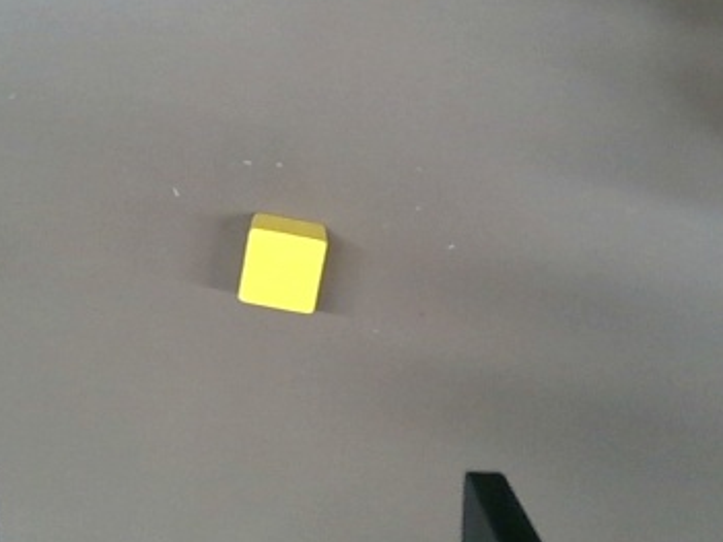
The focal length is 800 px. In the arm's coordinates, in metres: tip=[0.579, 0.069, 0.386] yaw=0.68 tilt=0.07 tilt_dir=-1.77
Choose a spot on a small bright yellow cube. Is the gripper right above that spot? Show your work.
Small bright yellow cube: pixel (287, 248)
Spot straight below the gripper: (298, 198)
Error right in the picture ≈ -0.006 m
Error up in the picture ≈ -0.023 m
Picture right, in the arm's axes = (cos(yaw), sin(yaw)) = (cos(0.68), sin(0.68)) = (0.778, 0.629)
Picture up, in the arm's axes = (-sin(yaw), cos(yaw)) = (-0.629, 0.778)
Move = error right * picture right + error up * picture up = -0.006 * (0.778, 0.629) + (-0.023) * (-0.629, 0.778) = (0.010, -0.022) m
Target = tip + move = (0.579, 0.069) + (0.010, -0.022) = (0.589, 0.047) m
Distance to move = sqrt(0.010^2 + (-0.022)^2) = 0.024 m
Lined up (within 0.02 m)? 0.024 >= 0.02, so no
